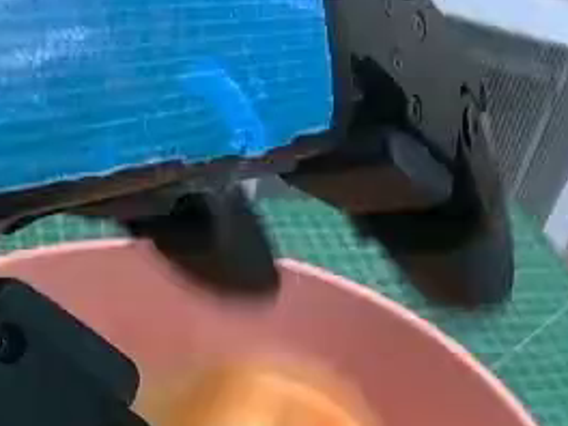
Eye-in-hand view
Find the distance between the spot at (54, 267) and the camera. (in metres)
0.235 metres
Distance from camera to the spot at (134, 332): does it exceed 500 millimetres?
Nope
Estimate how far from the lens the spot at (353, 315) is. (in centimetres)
25.4 centimetres
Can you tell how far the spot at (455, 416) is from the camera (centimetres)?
23.7 centimetres
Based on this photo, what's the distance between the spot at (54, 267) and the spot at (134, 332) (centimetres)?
3.2 centimetres
